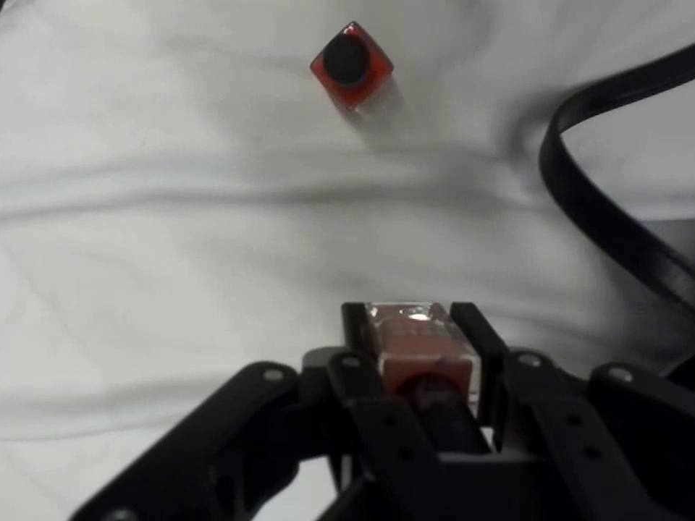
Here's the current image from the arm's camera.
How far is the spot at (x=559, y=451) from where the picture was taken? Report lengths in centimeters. About 9.1 cm
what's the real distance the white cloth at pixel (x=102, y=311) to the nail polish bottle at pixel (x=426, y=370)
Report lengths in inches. About 9.5 in
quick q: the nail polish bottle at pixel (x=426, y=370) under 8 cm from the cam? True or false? False
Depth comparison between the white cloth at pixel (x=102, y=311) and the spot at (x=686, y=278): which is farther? The white cloth at pixel (x=102, y=311)
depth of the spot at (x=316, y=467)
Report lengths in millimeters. About 333 mm
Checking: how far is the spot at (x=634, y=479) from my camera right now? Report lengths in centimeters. About 8.3 cm
